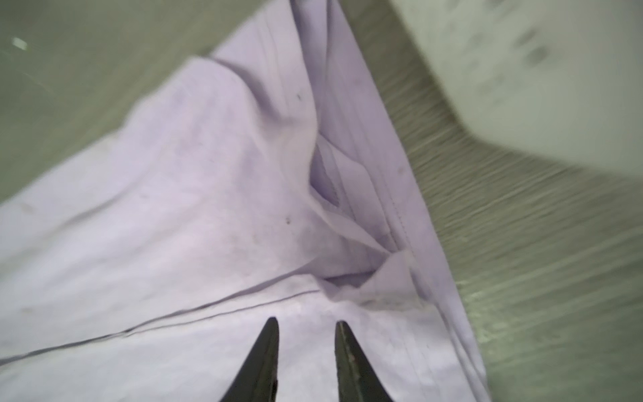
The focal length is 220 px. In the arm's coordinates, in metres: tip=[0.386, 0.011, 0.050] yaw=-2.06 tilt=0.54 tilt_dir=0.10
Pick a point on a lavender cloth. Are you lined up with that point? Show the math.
Lavender cloth: pixel (244, 208)
Spot straight below the gripper: (321, 301)
Offset right in the picture ~ -0.046 m
Offset up in the picture ~ 0.047 m
Picture right, in the arm's axes = (cos(yaw), sin(yaw)) = (cos(-2.06), sin(-2.06)) = (-0.470, -0.883)
Picture up, in the arm's axes = (-sin(yaw), cos(yaw)) = (0.883, -0.470)
Move = offset right * picture right + offset up * picture up = -0.046 * (-0.470, -0.883) + 0.047 * (0.883, -0.470) = (0.063, 0.019) m
Goal = tip + move = (0.386, 0.011) + (0.063, 0.019) = (0.449, 0.030) m
Length of the move = sqrt(0.063**2 + 0.019**2) = 0.066 m
Lined up (within 0.02 m)? 0.066 >= 0.02, so no
